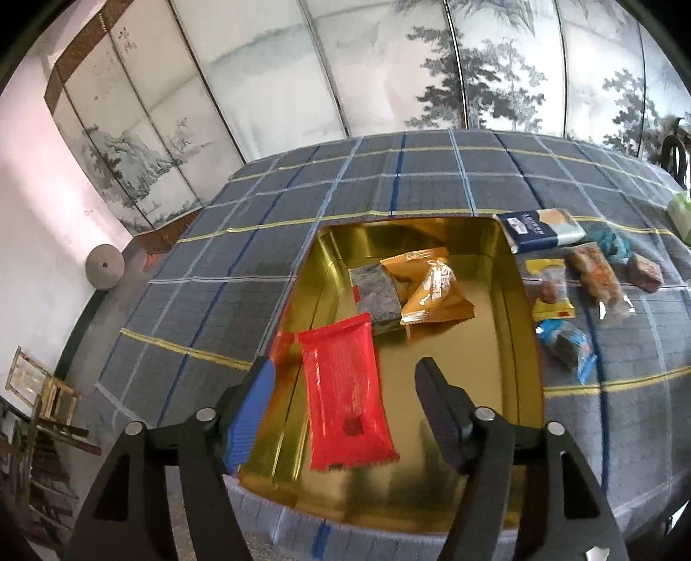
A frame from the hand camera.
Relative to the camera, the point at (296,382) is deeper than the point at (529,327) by 69 mm.
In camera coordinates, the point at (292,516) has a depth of 141 mm.
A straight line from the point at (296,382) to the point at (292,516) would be 114 mm long.
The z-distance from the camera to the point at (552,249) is 222 mm.
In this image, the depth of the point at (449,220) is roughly 222 mm.
